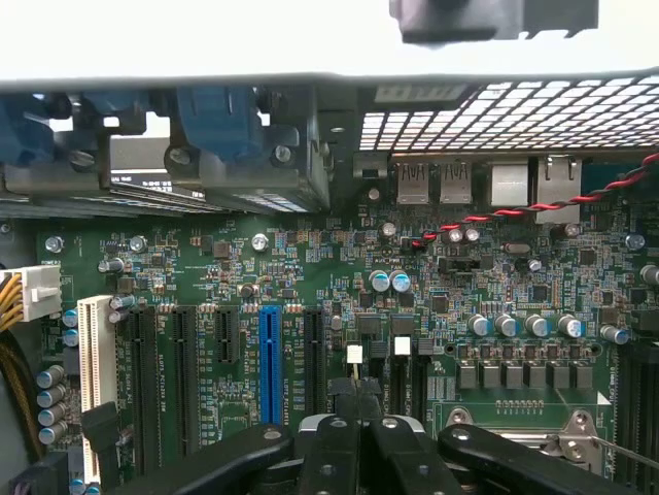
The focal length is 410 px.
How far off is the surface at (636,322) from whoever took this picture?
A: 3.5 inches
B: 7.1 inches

B: 7.1 inches

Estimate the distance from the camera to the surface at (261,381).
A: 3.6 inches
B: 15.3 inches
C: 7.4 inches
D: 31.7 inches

C: 7.4 inches

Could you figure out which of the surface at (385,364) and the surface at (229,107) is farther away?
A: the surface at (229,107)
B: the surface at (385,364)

B: the surface at (385,364)

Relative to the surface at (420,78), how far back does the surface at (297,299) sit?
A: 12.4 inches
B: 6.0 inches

B: 6.0 inches

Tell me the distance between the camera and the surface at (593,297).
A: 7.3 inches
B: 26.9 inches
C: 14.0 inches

A: 7.3 inches

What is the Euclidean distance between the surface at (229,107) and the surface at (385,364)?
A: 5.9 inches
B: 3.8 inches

A: 5.9 inches

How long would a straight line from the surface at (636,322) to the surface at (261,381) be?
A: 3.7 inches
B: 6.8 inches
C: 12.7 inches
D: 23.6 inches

B: 6.8 inches

